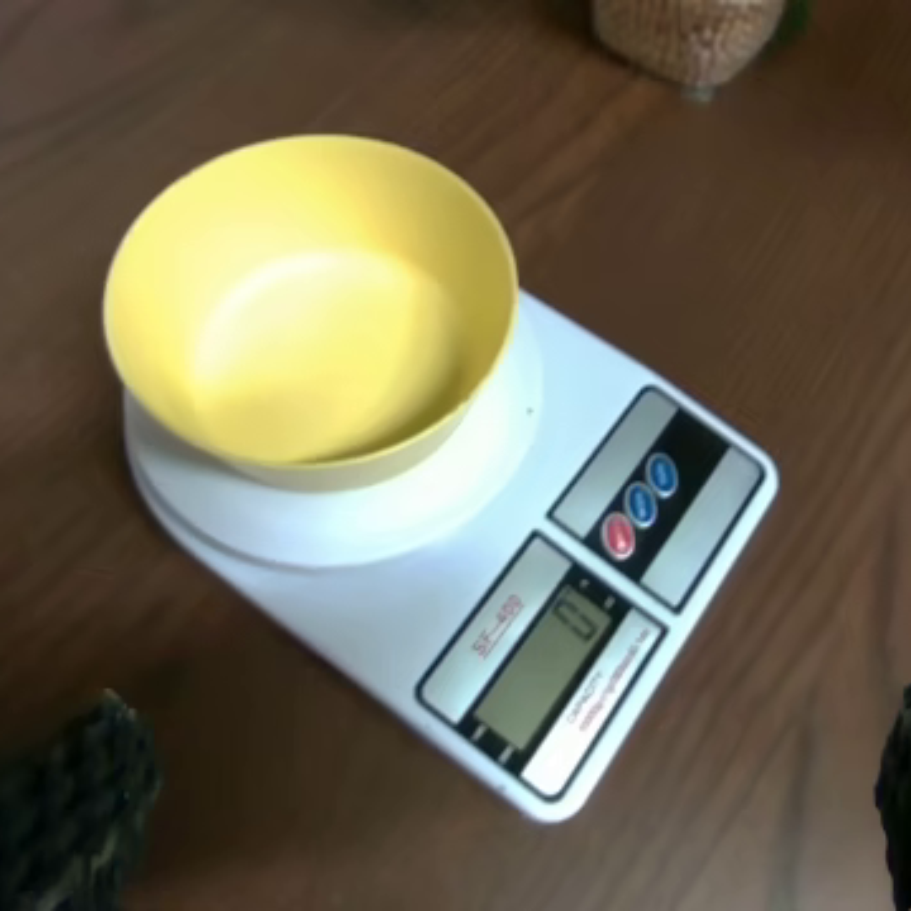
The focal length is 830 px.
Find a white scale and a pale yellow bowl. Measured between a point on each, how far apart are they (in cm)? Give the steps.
White scale: at (499, 580), depth: about 26.9 cm
Pale yellow bowl: at (312, 292), depth: about 28.7 cm
Difference across the image: about 11.8 cm
Depth difference = 28.7 - 26.9 = 1.8 cm
Total distance = sqrt(difference across the image^2 + depth difference^2) = sqrt(11.8^2 + 1.8^2) = 11.9 cm
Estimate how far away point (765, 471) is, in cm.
30.1
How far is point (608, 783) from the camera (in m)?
0.263
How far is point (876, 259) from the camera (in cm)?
37.3
